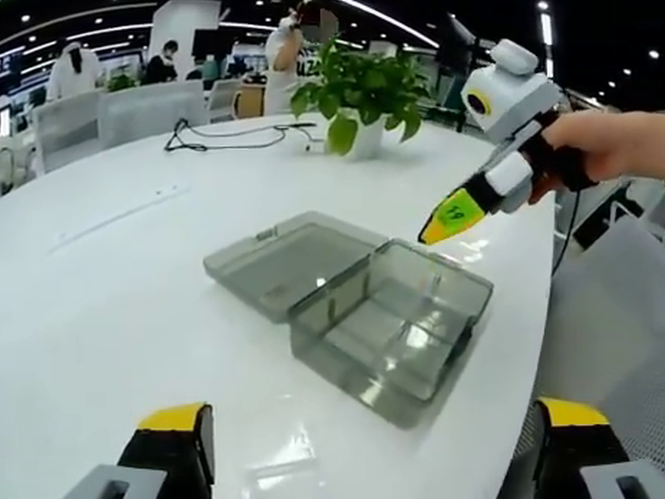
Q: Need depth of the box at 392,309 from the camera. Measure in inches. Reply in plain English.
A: The camera sees the box at 392,309 at a depth of 11.3 inches.
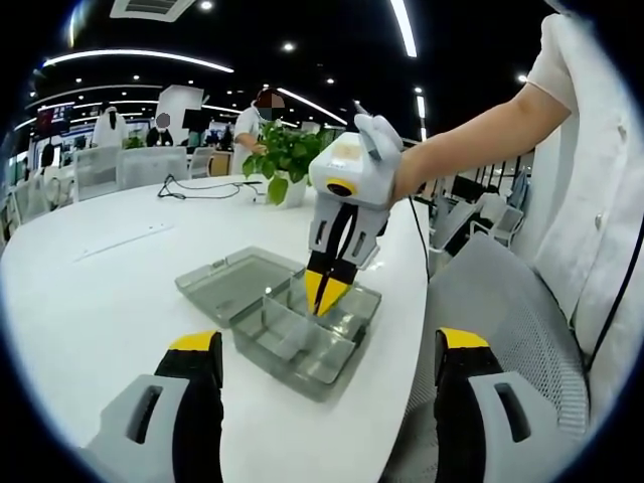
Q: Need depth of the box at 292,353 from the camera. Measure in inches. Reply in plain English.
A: The camera sees the box at 292,353 at a depth of 8.3 inches.
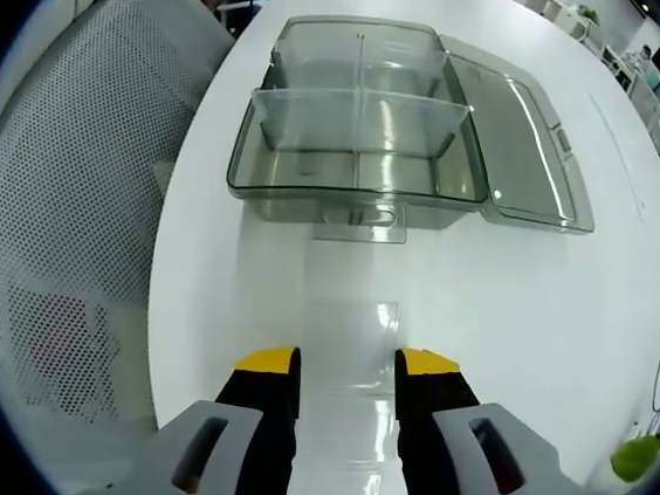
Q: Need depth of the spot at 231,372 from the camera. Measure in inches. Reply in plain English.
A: The camera sees the spot at 231,372 at a depth of 4.8 inches.
